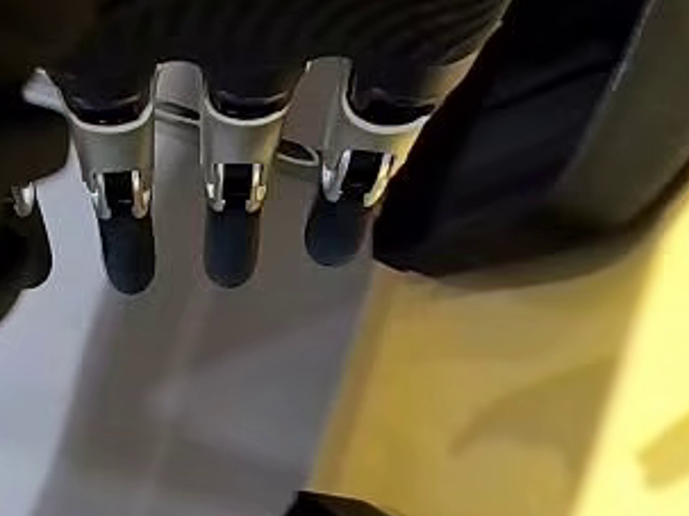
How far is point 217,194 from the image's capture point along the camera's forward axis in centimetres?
18.3

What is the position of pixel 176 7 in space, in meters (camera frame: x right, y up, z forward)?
(-0.020, 0.028, 0.087)

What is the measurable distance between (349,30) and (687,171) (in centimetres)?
23.9

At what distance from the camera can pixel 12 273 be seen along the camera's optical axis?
0.063 m

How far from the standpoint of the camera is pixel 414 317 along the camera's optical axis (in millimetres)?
507

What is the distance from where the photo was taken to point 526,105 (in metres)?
0.438

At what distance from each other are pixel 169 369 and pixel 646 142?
2.135 feet

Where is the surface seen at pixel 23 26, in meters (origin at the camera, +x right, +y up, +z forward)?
(-0.025, 0.018, 0.056)

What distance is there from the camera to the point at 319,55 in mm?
101

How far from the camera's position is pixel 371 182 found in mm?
167

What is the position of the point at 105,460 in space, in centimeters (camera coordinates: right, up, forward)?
(-28.2, -23.8, 80.5)

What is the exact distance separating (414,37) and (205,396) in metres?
0.779

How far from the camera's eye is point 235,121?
166 millimetres

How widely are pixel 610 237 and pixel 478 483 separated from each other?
0.124 m

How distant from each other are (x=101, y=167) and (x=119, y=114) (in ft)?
0.055

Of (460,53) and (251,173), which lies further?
(251,173)

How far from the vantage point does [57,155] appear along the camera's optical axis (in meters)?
0.068

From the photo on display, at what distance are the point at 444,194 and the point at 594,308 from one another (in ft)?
0.597

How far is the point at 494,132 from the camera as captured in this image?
46.0 cm
